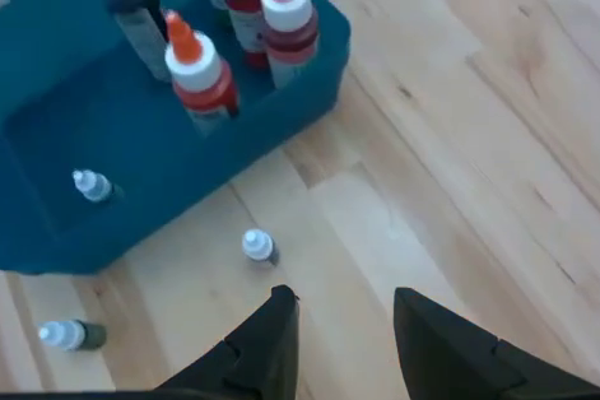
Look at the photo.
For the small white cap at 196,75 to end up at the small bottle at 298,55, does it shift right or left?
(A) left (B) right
(B)
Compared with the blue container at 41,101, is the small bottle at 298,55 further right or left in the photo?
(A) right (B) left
(A)
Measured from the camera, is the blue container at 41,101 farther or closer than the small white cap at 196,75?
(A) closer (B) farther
(B)
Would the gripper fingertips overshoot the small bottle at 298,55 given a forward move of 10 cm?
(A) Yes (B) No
(B)
